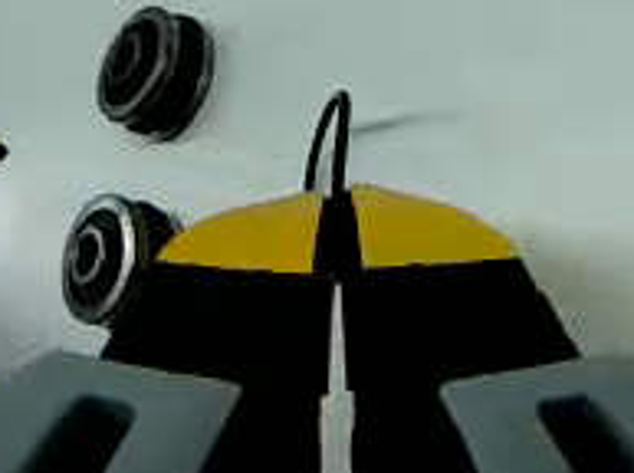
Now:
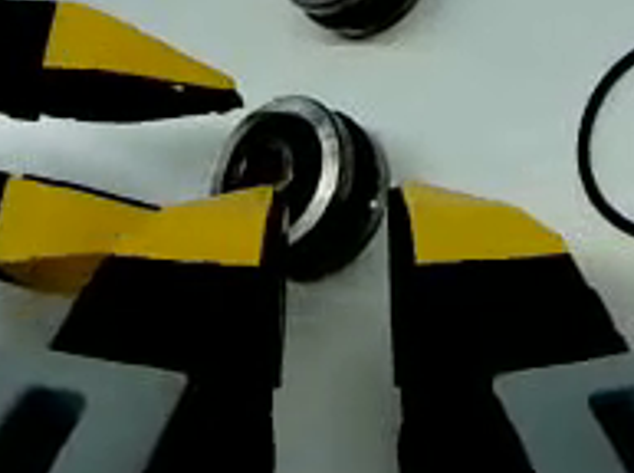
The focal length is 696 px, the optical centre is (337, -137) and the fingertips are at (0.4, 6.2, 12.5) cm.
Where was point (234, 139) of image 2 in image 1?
[72, 230]
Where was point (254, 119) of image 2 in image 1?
[84, 214]
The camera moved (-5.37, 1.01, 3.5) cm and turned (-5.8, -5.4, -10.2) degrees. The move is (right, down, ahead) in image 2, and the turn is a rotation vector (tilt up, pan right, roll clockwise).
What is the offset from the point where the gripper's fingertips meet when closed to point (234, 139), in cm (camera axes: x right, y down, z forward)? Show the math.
Same point in image 1: (72, 230)
Lens distortion: too large to triangulate
Estimated depth: about 16.3 cm
Right of the camera: about -2.6 cm
Down from the camera: about 6.9 cm
Offset = (right, down, depth) - fingertips = (-2.6, 6.9, 16.3) - (0.4, 6.2, 12.5) = (-3.0, 0.7, 3.8) cm
If I closed now, would that point be between the fingertips? no
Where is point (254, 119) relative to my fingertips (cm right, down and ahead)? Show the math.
Same point in image 1: (84, 214)
Lens distortion: too large to triangulate
Estimated depth: about 16.2 cm
Right of the camera: about -2.0 cm
Down from the camera: about 6.3 cm
Offset = (right, down, depth) - fingertips = (-2.0, 6.3, 16.2) - (0.4, 6.2, 12.5) = (-2.4, 0.1, 3.7) cm
If I closed now, would that point be between the fingertips? no
